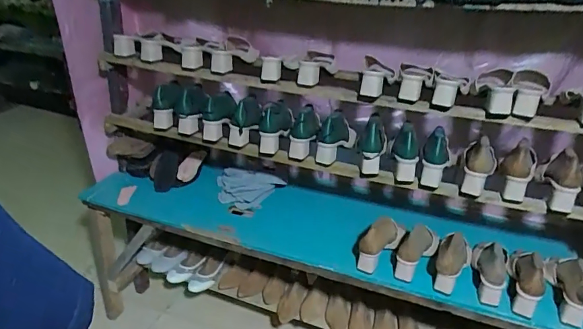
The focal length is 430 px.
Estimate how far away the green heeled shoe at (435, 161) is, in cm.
113.1
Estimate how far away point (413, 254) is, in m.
1.166
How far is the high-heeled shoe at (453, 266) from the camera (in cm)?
116.2
